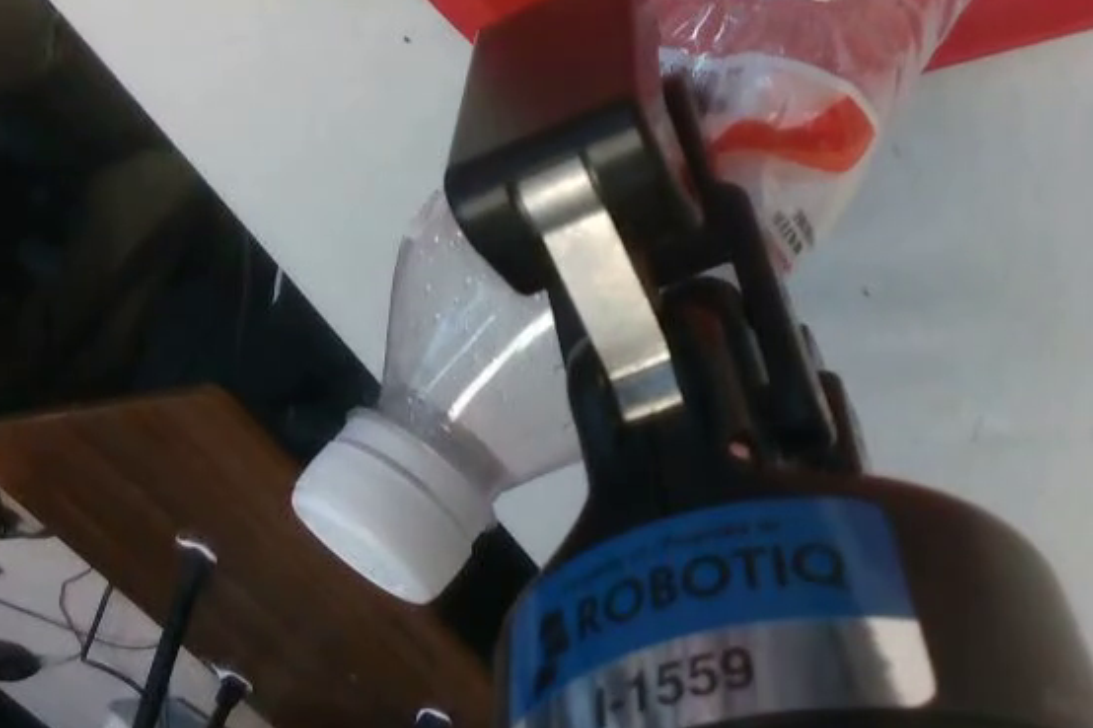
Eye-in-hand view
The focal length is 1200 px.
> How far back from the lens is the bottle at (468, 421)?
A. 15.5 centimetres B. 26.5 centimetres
B. 26.5 centimetres
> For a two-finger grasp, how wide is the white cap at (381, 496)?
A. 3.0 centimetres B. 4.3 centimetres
B. 4.3 centimetres
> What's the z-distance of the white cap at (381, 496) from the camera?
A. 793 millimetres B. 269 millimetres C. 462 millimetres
B. 269 millimetres
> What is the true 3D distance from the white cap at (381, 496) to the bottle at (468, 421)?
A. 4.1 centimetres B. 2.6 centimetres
B. 2.6 centimetres
